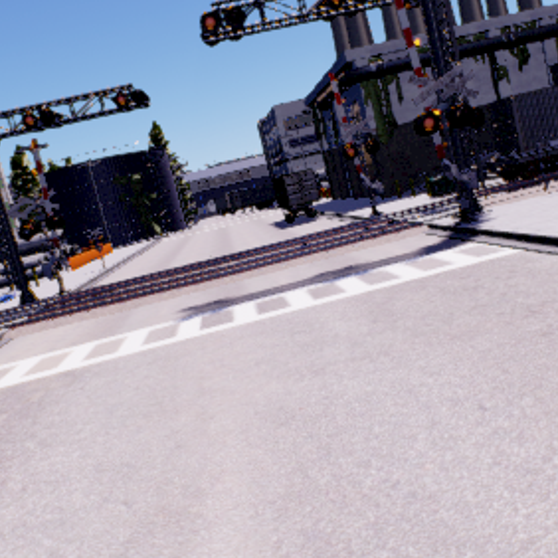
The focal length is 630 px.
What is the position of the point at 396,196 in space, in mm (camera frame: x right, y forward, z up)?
(8373, 44158, 5827)

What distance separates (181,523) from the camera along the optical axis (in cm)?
605

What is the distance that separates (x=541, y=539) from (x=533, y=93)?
27.3m

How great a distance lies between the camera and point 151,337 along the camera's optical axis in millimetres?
15772

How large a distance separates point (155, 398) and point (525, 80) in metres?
43.6

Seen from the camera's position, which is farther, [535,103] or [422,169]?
[422,169]

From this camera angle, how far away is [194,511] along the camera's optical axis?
6.21 meters

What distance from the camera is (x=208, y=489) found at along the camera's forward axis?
21.6 ft

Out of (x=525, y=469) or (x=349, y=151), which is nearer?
(x=525, y=469)

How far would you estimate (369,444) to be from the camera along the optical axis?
6675 millimetres

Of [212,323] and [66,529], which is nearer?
[66,529]

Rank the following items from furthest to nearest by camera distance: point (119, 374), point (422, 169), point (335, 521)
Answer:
point (422, 169) → point (119, 374) → point (335, 521)

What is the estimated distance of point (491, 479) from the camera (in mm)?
5370

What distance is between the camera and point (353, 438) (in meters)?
6.92

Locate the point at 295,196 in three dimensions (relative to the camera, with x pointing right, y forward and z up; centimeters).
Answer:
(128, 4477, 587)

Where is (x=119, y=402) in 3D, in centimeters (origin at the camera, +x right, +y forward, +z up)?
(-262, 1068, -204)

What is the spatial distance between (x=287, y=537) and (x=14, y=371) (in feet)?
40.6

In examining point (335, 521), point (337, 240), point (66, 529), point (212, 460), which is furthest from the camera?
point (337, 240)

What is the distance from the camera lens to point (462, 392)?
7.39 m

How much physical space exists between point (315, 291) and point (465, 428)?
10.0 m

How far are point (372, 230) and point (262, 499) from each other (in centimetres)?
2025

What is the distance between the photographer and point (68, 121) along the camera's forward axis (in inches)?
1150

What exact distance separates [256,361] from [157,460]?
3594mm
